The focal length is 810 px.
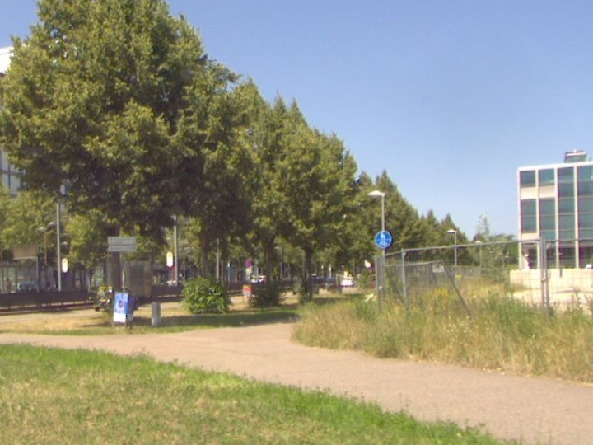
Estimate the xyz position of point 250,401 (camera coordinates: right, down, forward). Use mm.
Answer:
(-519, 1945, 9195)

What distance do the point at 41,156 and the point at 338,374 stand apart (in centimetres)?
1704

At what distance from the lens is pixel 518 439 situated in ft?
26.6

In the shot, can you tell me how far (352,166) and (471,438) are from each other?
5086cm

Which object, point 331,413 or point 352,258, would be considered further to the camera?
point 352,258

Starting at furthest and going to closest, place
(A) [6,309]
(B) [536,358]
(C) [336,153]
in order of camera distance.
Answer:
1. (C) [336,153]
2. (A) [6,309]
3. (B) [536,358]

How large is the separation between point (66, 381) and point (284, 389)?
3348 millimetres

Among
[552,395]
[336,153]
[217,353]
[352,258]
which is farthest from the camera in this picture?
[352,258]

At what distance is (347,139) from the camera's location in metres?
60.1

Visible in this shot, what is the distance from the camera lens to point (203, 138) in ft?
106

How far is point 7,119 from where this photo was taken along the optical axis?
25921 millimetres

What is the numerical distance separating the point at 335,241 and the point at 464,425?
4980 centimetres

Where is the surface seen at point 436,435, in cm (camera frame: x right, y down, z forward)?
(116, 176, 728)

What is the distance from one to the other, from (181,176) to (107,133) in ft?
11.3

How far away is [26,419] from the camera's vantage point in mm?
7760

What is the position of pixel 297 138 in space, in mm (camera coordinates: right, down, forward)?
(-85, -4735, 49081)

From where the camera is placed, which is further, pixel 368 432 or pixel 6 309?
pixel 6 309

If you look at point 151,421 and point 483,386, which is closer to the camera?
point 151,421

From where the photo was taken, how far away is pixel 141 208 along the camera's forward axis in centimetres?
2623

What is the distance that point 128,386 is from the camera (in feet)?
34.0

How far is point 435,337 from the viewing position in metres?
14.5

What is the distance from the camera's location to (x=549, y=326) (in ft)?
41.8

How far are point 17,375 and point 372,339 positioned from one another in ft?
21.4
